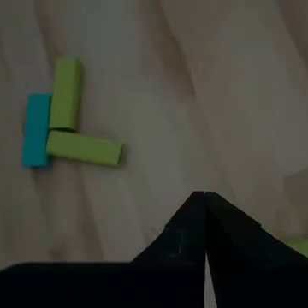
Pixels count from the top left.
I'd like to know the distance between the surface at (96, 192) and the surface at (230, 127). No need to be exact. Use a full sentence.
From the surface at (96, 192) to the surface at (230, 127) it is 6 in.

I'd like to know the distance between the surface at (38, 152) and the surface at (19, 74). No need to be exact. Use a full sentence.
From the surface at (38, 152) to the surface at (19, 74) it is 4 in.

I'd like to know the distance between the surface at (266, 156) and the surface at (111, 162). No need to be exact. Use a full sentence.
From the surface at (266, 156) to the surface at (111, 162) it is 6 in.

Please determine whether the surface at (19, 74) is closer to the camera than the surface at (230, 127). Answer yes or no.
no

